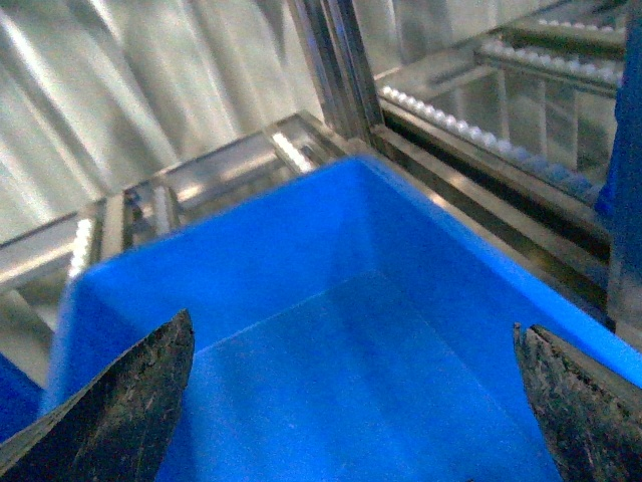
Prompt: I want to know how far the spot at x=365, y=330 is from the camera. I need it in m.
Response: 0.463 m

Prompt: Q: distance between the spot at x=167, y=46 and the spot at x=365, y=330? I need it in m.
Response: 0.758 m

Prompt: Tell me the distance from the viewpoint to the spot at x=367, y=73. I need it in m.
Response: 0.856 m

